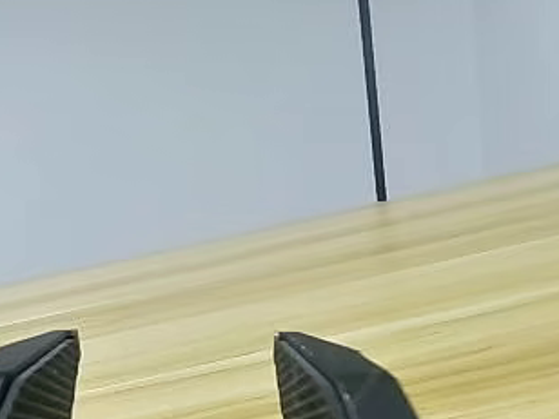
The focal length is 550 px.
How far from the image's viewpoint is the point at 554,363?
32.8 centimetres

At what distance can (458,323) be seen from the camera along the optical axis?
405mm

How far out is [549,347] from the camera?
349 mm

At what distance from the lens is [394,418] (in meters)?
0.068

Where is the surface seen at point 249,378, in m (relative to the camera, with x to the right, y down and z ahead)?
(-0.019, 0.114, 0.362)

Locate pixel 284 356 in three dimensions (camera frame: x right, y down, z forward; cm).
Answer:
(0.1, 2.7, 9.8)

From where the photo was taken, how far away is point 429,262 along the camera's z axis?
1.874 feet

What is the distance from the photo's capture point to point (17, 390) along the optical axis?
0.218ft

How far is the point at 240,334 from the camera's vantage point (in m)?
0.446

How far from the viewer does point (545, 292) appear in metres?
0.443

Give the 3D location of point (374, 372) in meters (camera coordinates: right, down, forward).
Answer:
(0.013, 0.023, 0.076)

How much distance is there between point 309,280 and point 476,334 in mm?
220

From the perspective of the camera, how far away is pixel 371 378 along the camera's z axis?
0.075 meters

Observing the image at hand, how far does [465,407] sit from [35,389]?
10.53 inches
